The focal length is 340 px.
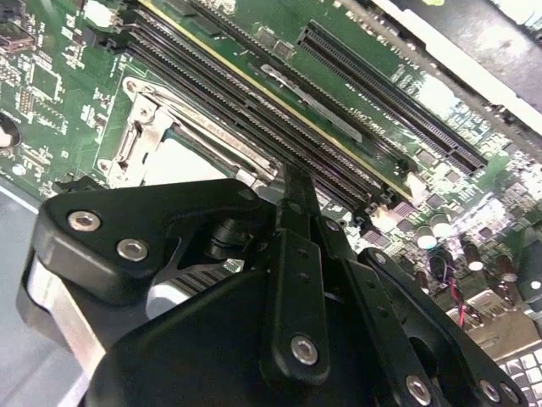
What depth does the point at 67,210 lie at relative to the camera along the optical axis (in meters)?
0.071

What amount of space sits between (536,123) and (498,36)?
0.77 inches

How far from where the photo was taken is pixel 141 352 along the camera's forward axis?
0.055 metres

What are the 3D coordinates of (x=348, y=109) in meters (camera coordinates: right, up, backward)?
(0.034, 0.040, -0.146)

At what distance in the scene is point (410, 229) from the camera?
0.168m

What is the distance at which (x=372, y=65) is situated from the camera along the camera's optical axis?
0.135 m

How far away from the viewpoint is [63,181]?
0.218 meters

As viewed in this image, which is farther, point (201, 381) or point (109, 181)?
point (109, 181)

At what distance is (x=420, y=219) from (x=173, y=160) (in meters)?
0.128

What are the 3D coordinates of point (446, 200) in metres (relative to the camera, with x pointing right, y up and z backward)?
(0.083, 0.001, -0.156)

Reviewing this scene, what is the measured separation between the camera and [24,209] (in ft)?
0.732

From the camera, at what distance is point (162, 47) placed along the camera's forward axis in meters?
0.150

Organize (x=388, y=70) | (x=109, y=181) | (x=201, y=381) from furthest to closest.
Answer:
(x=109, y=181)
(x=388, y=70)
(x=201, y=381)

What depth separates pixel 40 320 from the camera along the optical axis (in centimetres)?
7.8

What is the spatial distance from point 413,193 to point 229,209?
78 mm

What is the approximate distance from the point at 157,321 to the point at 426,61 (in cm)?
7.3

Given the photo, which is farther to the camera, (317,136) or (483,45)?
(317,136)

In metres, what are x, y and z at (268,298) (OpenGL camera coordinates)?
(0.000, -0.022, -0.076)

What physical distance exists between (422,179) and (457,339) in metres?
0.068

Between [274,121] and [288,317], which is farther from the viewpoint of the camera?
[274,121]

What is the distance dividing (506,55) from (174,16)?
12.8cm

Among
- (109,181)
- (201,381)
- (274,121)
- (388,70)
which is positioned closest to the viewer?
(201,381)

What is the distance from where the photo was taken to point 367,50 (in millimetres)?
132
